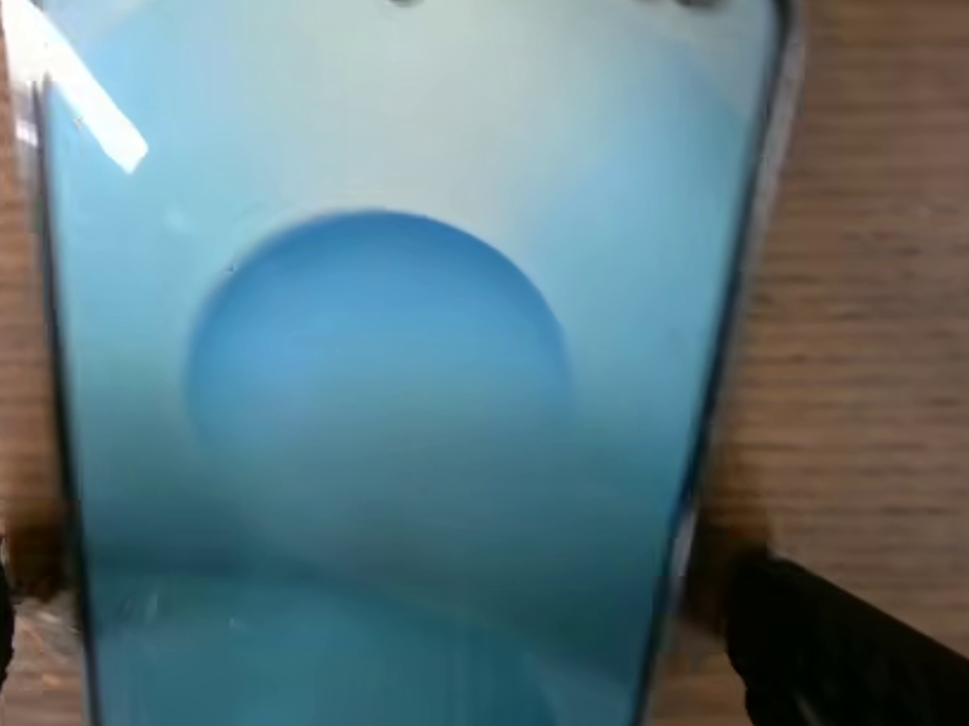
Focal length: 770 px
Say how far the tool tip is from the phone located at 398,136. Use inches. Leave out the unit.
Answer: 2.2
